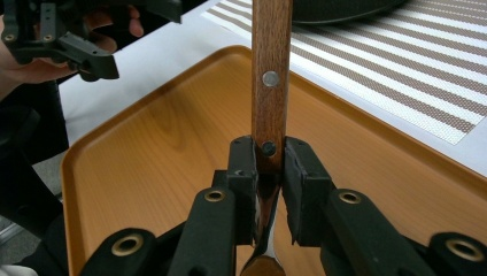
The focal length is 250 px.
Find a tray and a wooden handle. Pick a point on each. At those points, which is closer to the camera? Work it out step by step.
Tray: at (139, 166), depth ≈ 26.2 cm
Wooden handle: at (264, 58), depth ≈ 8.4 cm
Depths: 8.4 < 26.2
Closer to the camera: wooden handle
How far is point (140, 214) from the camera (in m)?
0.224
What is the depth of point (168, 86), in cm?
33.1
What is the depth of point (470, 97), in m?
0.206
